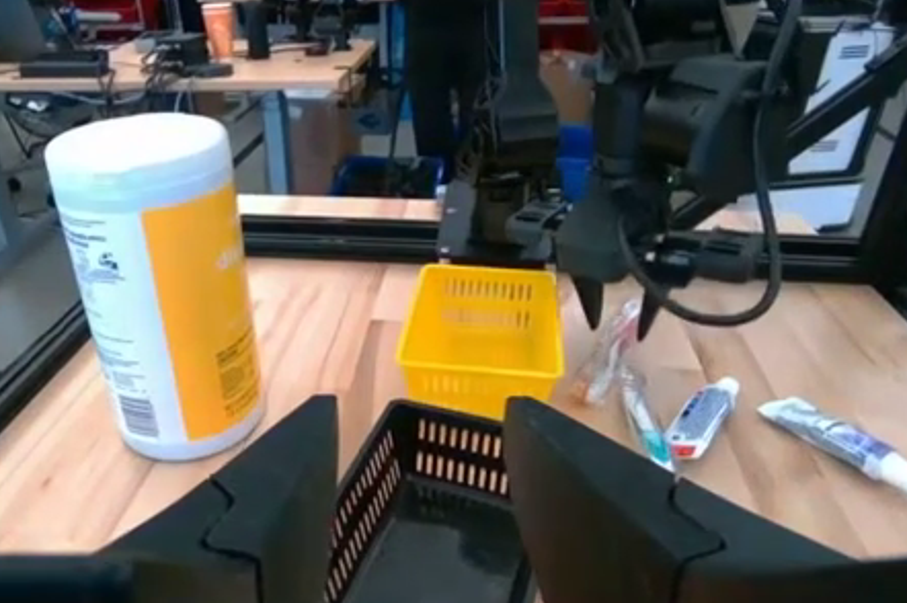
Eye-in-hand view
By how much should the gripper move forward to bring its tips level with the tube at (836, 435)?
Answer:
Around 284 mm
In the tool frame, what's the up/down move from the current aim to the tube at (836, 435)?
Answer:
166 mm down
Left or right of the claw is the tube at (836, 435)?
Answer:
Right
